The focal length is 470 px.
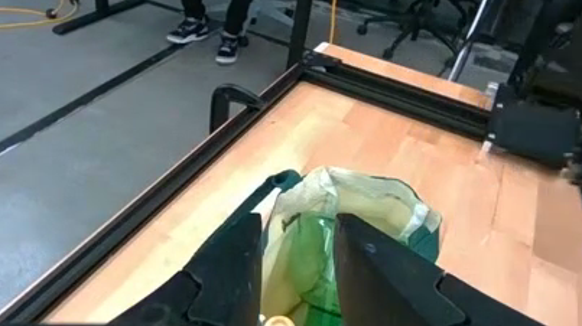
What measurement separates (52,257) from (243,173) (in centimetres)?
115.2

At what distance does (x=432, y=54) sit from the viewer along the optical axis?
123.94 inches

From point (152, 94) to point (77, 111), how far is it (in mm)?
383

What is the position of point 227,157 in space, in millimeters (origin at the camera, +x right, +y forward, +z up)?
(-86, 618, 7)

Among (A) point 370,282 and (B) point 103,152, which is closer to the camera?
(A) point 370,282

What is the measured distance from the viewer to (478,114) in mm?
777

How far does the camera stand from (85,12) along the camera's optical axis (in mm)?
3024

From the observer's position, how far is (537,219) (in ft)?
2.017

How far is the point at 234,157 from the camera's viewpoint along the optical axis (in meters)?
0.621

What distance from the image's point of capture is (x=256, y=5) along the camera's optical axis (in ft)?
10.650

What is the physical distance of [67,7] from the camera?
3041mm

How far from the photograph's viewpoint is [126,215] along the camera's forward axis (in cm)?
48.7

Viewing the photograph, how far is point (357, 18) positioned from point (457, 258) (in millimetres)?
3225

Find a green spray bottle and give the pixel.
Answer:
(321,312)

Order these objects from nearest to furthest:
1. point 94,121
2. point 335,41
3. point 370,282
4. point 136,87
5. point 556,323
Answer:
point 370,282 < point 556,323 < point 94,121 < point 136,87 < point 335,41

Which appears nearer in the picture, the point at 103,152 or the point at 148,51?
the point at 103,152

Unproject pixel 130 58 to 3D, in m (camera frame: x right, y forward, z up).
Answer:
(-0.923, 2.600, 0.602)

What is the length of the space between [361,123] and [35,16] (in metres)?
2.920
